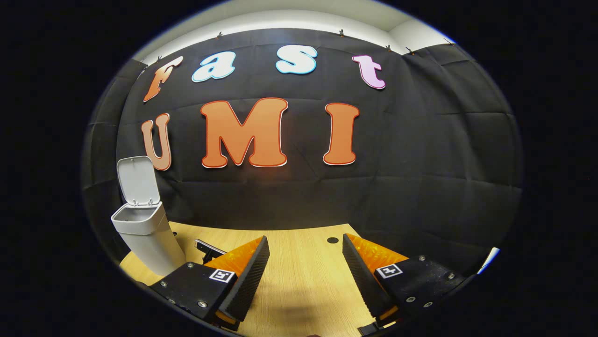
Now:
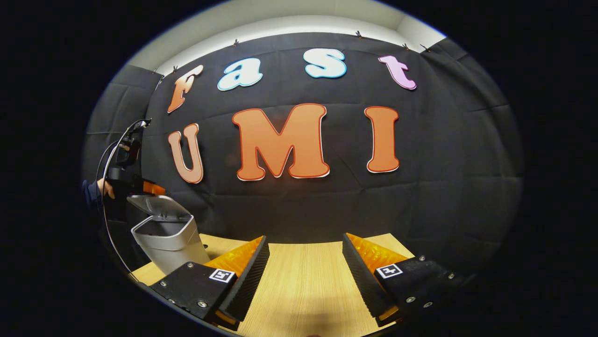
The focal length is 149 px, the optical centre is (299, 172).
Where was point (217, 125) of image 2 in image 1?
[186, 115]
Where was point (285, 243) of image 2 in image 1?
[246, 229]
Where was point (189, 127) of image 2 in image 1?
[161, 116]
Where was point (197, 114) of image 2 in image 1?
[169, 104]
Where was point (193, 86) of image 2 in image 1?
[170, 76]
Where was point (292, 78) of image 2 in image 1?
[262, 73]
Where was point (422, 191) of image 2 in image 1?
[379, 185]
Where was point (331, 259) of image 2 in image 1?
[290, 246]
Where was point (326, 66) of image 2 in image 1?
[296, 63]
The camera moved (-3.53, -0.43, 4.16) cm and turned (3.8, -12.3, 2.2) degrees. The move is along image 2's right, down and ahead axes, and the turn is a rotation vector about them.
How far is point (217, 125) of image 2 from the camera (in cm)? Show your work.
Same point in image 1: (186, 115)
Lens distortion: too large to triangulate
Depth by eye: about 51.7 cm
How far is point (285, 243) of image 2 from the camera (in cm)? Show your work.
Same point in image 1: (246, 229)
Lens distortion: too large to triangulate
Depth by eye: about 60.6 cm
